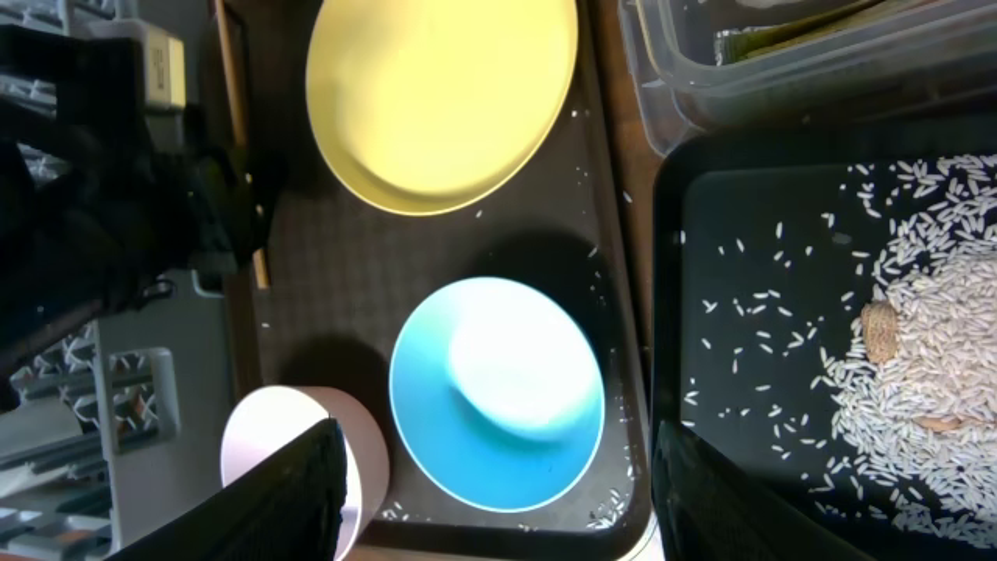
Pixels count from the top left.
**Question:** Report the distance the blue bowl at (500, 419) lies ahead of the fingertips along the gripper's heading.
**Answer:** Approximately 0.166 metres

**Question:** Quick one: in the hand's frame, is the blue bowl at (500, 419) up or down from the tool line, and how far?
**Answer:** Down by 0.129 metres

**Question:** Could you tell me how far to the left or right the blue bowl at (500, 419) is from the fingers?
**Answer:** Right by 0.003 metres

